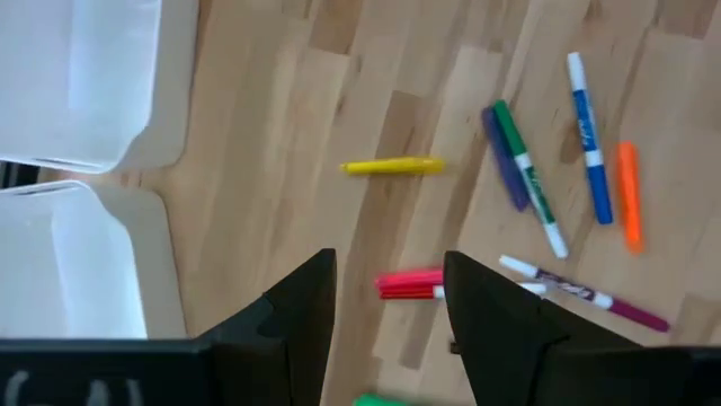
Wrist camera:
Whether the pink marker located at column 412, row 276 is to the gripper's right. (yes/no) -> Yes.
Can you tell how far the pink marker located at column 412, row 276 is from the camera in centimeters? -> 30.9
